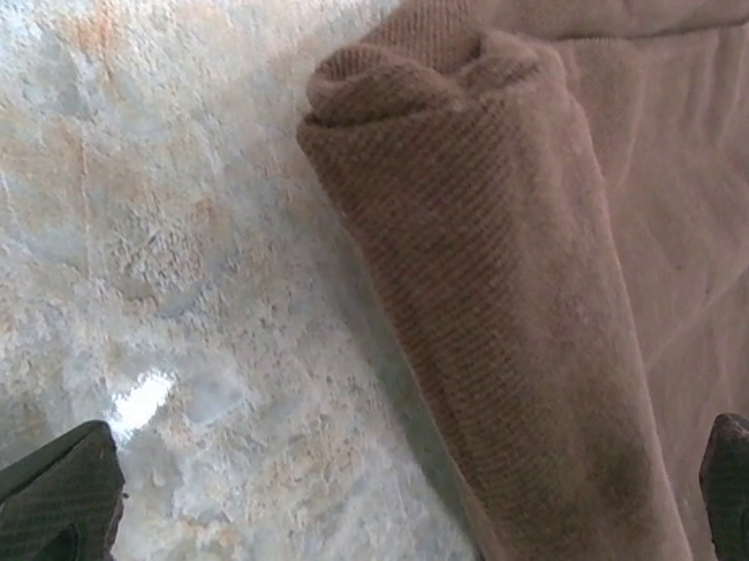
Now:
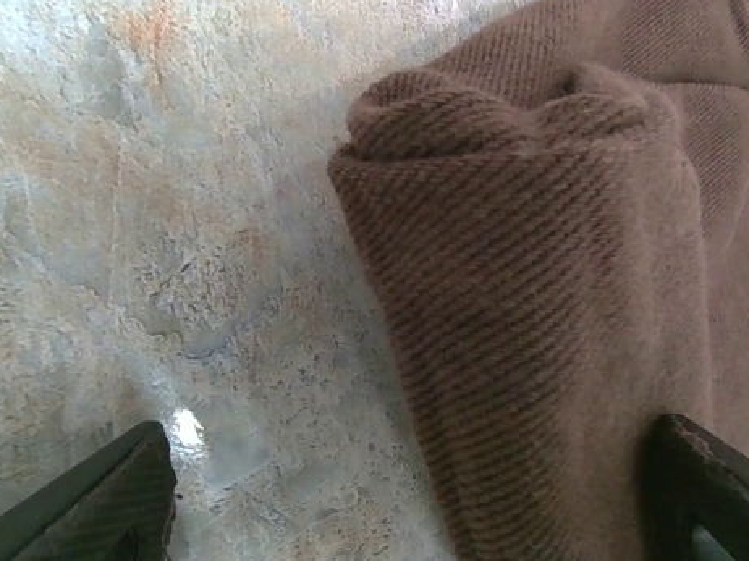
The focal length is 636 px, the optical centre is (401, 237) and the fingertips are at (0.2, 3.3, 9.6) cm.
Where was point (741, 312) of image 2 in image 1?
[639, 235]
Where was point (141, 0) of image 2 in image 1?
[84, 6]
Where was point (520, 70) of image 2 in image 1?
[442, 40]
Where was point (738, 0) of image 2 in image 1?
out of view
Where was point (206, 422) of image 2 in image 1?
[184, 371]
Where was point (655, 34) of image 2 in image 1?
out of view
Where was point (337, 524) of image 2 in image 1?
[306, 447]
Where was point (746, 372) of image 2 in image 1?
[645, 287]
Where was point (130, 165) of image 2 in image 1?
[93, 155]
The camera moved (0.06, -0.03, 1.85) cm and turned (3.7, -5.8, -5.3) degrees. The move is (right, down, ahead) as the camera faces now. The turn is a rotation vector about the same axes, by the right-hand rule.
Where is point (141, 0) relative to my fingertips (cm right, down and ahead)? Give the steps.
Same point in image 1: (84, 6)
Lens distortion: small
With the camera's turn undone = (84, 6) rotated by (-3.7, 5.8, 5.3) degrees = (186, 36)
Disparity in x = 186 − 141 = 45 px
Pixels from centre = 186 − 401 = -215 px
Depth = (focal length × move right − pixels from centre × move ahead) / disparity = (636 × 0.06 − (-215) × 1.85) / 45 = (38.16 − (-397.75)) / 45 = 435.91 / 45 = 9.7 cm
Right of the camera = (x − centre x) × depth / focal length = (141 − 401) × 9.7 / 636 = -4.0 cm
Down from the camera = (y − centre y) × depth / focal length = (0 − 237) × 9.7 / 636 = -3.6 cm
Offset = (right, down, depth) − fingertips = (-4.0, -3.6, 9.7) − (0.2, 3.3, 9.6) = (-4.2, -6.9, 0.1) cm
Between the fingers? no
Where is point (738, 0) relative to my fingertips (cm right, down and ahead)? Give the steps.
Same point in image 1: out of view, so can't triangulate
Estimated depth ≈ 16.9 cm
Right of the camera ≈ 9.1 cm
Down from the camera ≈ -6.4 cm
Offset = (right, down, depth) − fingertips = (9.1, -6.4, 16.9) − (0.2, 3.3, 9.6) = (8.9, -9.7, 7.3) cm
Between the fingers? no
